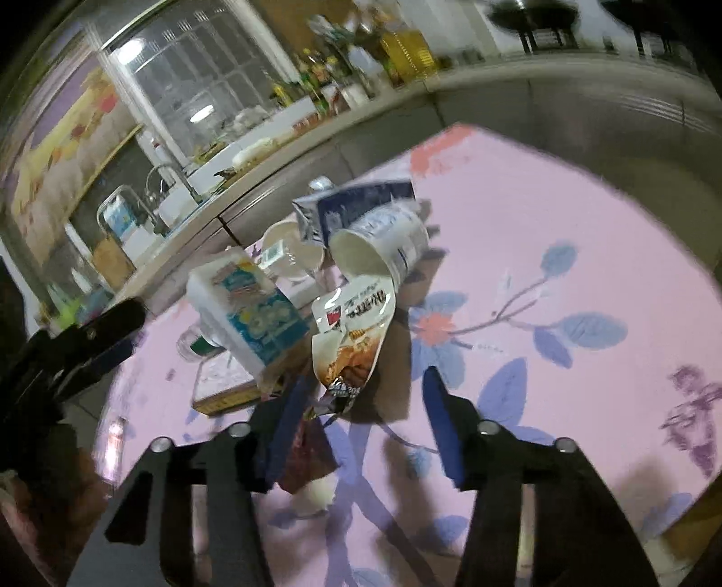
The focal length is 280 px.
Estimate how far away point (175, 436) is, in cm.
25.0
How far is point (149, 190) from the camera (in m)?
0.873
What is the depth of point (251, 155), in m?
0.844
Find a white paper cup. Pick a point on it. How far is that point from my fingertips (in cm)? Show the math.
Where the fingertips would meet: pixel (366, 384), depth ≈ 12.9 cm
White paper cup: pixel (387, 241), depth ≈ 17.9 cm
Ahead = object depth − fingertip depth = 17.9 − 12.9 = 5.0 cm
Right of the fingertips ≈ 1.4 cm
Down from the fingertips ≈ -8.0 cm
Distance = √(ahead² + right² + down²) = √(5.0² + 1.4² + (-8.0)²) = 9.5 cm
